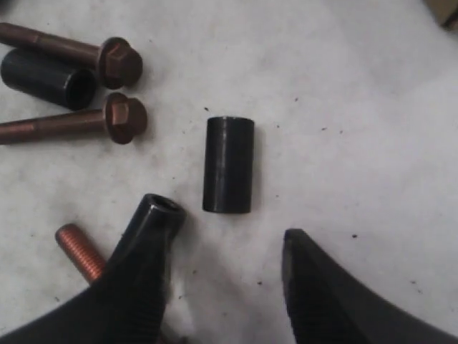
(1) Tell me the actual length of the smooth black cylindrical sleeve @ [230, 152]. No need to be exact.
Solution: 37 mm
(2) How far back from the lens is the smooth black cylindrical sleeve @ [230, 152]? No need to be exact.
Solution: 133 mm
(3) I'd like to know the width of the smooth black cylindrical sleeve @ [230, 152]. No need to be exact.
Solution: 18 mm
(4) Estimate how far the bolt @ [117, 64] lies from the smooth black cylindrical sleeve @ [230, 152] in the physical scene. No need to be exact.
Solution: 56 mm
